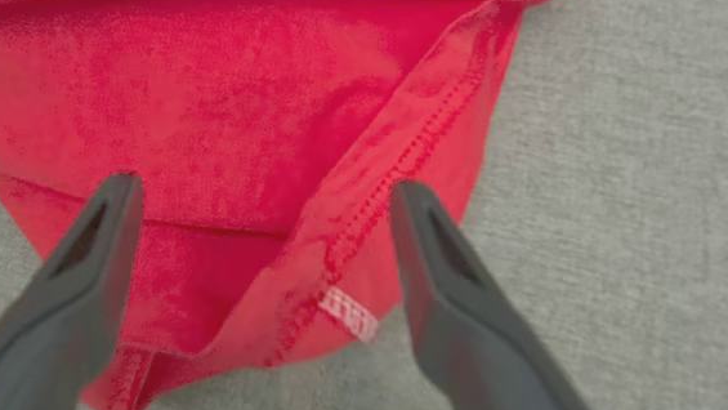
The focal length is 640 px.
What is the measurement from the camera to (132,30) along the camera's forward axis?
15.5cm

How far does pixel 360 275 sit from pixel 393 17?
0.074 meters

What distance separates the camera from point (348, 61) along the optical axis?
0.171 metres

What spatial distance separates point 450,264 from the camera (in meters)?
0.092

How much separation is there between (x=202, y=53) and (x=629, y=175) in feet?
0.395

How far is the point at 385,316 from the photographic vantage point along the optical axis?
0.546ft

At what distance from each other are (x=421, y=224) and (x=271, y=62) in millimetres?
87

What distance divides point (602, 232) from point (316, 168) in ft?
0.255

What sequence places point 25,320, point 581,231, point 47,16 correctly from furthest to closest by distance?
point 581,231
point 47,16
point 25,320

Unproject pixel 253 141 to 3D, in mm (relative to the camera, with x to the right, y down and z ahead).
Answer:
(-29, -17, 164)

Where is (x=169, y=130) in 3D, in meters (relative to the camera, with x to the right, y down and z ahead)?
(-0.051, -0.020, 0.160)

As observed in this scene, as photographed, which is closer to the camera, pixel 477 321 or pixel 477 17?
pixel 477 321

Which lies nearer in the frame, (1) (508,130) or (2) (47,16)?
(2) (47,16)

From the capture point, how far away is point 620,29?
0.651 ft

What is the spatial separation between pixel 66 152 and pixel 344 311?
0.271ft

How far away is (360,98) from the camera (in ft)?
0.559

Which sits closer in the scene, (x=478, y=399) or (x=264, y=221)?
(x=478, y=399)

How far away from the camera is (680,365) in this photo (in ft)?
0.558

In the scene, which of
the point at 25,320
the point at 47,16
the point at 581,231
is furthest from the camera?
the point at 581,231

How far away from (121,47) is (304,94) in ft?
0.163

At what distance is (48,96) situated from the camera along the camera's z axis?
0.152 metres

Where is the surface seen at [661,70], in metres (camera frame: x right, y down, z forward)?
(0.086, -0.040, 0.195)

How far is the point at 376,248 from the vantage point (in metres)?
0.155
